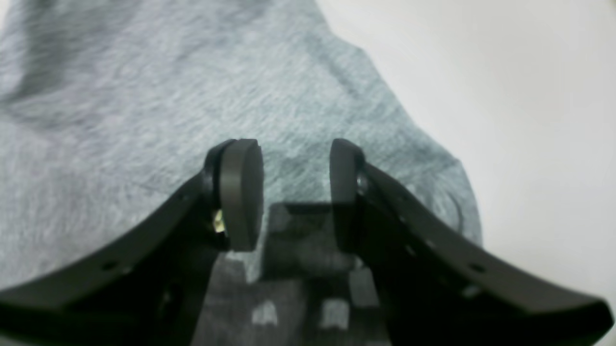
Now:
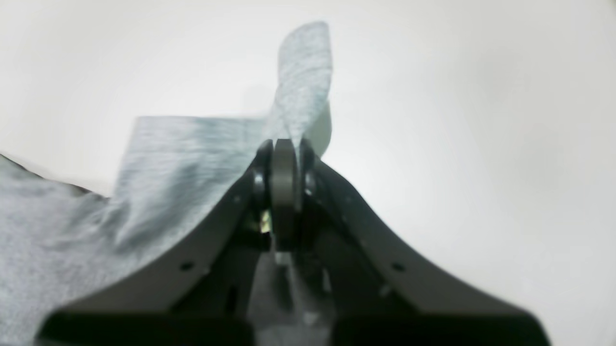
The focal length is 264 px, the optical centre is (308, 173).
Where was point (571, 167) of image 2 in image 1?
out of view
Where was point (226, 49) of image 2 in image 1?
out of view
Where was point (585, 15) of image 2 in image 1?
out of view
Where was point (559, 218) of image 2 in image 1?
[556, 24]
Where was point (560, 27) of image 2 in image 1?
out of view
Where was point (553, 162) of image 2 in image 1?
out of view
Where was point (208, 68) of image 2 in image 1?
out of view
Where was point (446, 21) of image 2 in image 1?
out of view
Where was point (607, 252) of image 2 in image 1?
[607, 53]
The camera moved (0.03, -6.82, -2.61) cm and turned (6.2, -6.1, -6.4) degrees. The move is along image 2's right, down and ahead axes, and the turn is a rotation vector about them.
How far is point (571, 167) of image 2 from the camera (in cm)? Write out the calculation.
Match in image 1: out of view, so can't triangulate
Estimated depth ≈ 14.4 cm
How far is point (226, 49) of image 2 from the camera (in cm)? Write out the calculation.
Match in image 1: out of view, so can't triangulate
Estimated depth ≈ 17.3 cm
